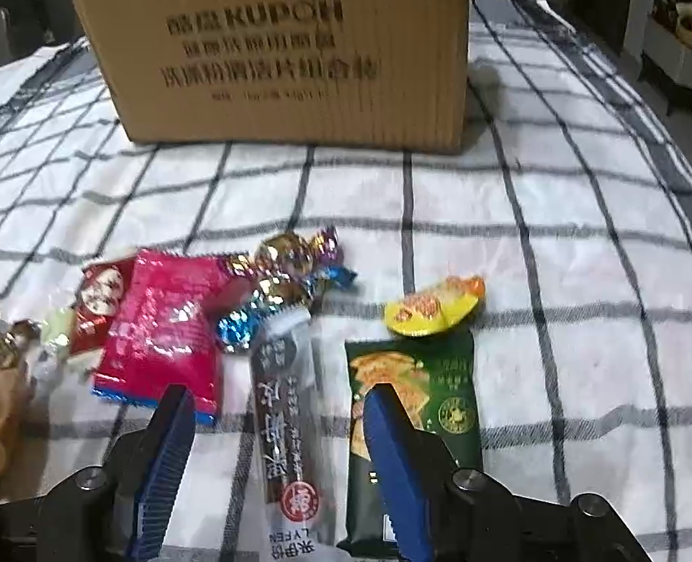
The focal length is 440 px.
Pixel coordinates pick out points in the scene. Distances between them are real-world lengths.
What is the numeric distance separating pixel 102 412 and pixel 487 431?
0.158 metres

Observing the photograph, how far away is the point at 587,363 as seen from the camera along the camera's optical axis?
16.8 cm

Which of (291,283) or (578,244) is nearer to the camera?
(291,283)

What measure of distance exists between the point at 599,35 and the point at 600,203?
297.8cm

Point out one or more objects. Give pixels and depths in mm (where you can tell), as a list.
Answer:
- green cracker packet (416,413)
- cardboard box (279,31): 207 mm
- long dark bar wrapper (289,427): 147 mm
- checked tablecloth (595,283): 193 mm
- pink packet (165,333): 166 mm
- foil candies (287,275): 190 mm

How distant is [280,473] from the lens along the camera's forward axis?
136 mm

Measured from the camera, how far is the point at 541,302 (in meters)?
0.190

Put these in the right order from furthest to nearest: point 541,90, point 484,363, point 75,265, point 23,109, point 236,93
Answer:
point 23,109 > point 541,90 > point 236,93 > point 75,265 > point 484,363

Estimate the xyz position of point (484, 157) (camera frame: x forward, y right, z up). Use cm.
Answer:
(25.6, 8.7, 7.4)

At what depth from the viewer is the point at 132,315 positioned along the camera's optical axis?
16.9cm

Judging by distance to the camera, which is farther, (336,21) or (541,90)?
(541,90)

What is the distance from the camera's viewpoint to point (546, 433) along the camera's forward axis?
0.499 ft

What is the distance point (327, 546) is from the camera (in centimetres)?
12.0

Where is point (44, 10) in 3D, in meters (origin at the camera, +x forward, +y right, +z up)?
(1.213, -1.152, 1.096)

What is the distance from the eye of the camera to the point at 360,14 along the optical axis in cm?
19.4

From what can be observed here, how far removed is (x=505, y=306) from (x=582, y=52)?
34.8 centimetres

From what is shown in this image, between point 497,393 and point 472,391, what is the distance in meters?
0.015

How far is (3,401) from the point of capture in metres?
0.140
